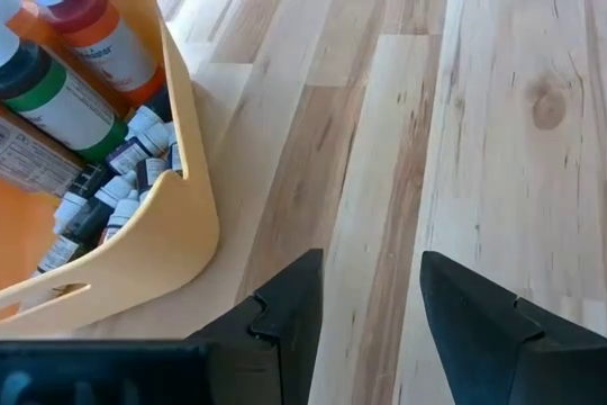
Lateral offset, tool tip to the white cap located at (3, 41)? About 17.4cm to the left.
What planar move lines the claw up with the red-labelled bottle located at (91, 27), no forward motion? Move the gripper 15.1cm to the left and 8.0cm up.
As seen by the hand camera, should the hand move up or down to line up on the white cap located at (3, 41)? Move the hand up.
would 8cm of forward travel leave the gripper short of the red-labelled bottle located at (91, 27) Yep
